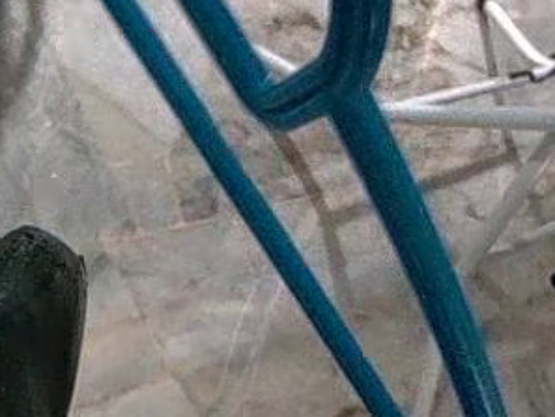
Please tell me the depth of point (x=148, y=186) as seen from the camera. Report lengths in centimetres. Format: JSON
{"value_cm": 89.1}
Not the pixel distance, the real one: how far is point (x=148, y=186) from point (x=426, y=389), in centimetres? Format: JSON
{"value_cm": 42.5}
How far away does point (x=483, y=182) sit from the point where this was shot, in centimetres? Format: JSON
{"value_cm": 118.0}
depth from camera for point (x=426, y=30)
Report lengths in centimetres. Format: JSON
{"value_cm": 120.6}
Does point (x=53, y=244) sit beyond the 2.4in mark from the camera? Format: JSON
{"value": true}
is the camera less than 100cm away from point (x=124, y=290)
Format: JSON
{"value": true}
